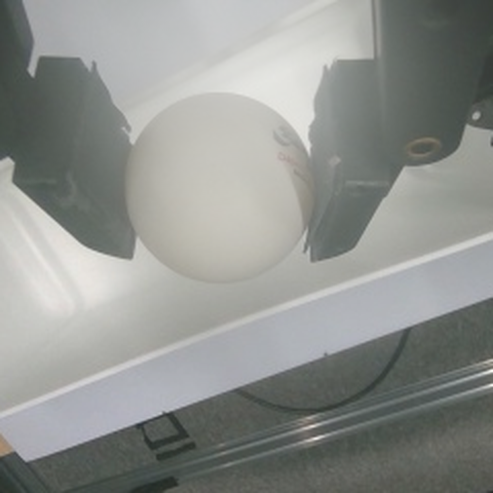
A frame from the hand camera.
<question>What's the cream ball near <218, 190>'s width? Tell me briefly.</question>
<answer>The cream ball near <218, 190>: about 3.7 cm.</answer>
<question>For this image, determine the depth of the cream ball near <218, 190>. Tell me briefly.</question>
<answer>Around 8.2 cm.</answer>
